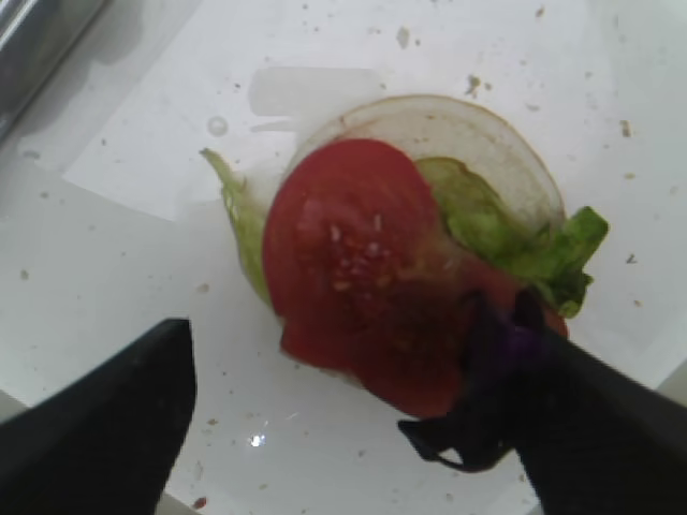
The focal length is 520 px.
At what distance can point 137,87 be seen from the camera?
0.155 m

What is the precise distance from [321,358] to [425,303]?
0.032 m

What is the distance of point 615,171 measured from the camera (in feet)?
0.544

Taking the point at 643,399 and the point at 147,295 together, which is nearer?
the point at 643,399

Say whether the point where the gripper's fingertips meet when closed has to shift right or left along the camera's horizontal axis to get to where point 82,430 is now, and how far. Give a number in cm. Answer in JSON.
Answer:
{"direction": "left", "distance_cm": 3.7}

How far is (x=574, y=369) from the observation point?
0.294ft

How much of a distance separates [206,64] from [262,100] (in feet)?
0.061

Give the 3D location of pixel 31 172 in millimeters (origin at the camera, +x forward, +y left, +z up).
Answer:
(161, 95, 18)

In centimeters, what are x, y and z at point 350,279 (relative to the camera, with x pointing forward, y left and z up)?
(14.0, -0.2, -1.2)

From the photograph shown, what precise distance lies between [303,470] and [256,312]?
0.062 meters

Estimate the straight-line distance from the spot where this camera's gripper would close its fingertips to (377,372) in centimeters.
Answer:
2.7

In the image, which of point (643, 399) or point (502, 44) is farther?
point (502, 44)

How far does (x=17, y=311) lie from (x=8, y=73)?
0.084m

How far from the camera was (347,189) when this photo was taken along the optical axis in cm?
13.9

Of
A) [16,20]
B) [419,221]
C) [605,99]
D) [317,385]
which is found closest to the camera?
[16,20]

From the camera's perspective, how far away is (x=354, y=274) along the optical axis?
140 mm

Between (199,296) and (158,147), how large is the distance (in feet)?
0.161

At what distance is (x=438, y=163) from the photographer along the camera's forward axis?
0.472ft

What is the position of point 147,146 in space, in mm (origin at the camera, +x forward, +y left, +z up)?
(160, 60, 26)

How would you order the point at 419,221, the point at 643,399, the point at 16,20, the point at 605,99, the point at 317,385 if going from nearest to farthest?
the point at 643,399 → the point at 16,20 → the point at 419,221 → the point at 605,99 → the point at 317,385

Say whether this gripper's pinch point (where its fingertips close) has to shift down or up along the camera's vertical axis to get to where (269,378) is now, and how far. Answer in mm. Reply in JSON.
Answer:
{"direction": "down", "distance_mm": 22}

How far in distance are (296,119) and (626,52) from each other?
0.100 metres

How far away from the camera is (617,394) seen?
0.268ft

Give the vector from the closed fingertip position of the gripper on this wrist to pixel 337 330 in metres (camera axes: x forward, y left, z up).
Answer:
(0.021, 0.003, 0.002)

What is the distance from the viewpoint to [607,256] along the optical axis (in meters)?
0.173

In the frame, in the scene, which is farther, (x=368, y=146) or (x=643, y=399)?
(x=368, y=146)

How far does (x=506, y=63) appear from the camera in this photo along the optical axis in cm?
15.7
